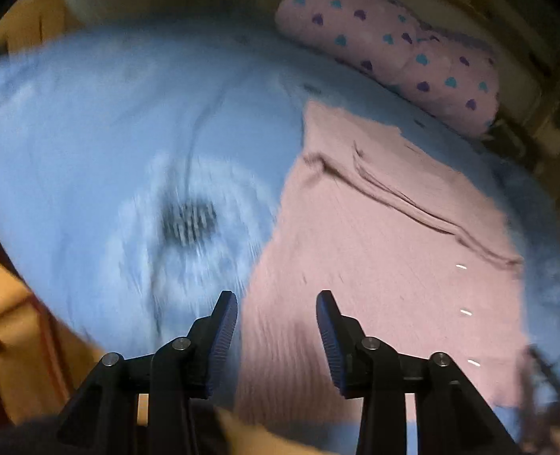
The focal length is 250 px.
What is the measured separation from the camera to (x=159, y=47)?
0.408 metres

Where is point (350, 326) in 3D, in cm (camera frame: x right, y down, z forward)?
(2.8, 3.9, 8.6)

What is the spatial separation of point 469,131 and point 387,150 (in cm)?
62.2

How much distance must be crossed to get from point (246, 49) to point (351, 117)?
1.216 feet

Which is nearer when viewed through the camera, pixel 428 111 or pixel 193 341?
pixel 193 341

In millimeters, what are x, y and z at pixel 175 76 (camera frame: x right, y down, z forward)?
(-173, -254, 323)

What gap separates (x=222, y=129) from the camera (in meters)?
0.263

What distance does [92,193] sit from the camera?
161mm

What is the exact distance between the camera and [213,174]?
0.215 meters

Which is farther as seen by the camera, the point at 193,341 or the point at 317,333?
the point at 317,333

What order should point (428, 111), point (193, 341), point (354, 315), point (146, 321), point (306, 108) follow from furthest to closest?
point (428, 111), point (306, 108), point (354, 315), point (146, 321), point (193, 341)

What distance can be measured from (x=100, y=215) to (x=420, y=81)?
33.40 inches

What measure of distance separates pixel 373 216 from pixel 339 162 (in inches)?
2.76

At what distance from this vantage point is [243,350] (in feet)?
0.434

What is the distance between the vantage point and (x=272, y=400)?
0.118 metres

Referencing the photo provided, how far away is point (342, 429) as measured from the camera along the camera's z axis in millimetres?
115

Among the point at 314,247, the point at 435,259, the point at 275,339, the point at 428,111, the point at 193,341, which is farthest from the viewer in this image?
the point at 428,111

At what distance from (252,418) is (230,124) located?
0.961 feet

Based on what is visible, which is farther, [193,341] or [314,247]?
[314,247]

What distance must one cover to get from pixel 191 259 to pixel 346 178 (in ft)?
0.606

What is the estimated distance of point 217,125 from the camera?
0.265 meters

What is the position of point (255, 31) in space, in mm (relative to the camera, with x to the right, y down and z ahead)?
(-84, -711, 668)

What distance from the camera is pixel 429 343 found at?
171 millimetres
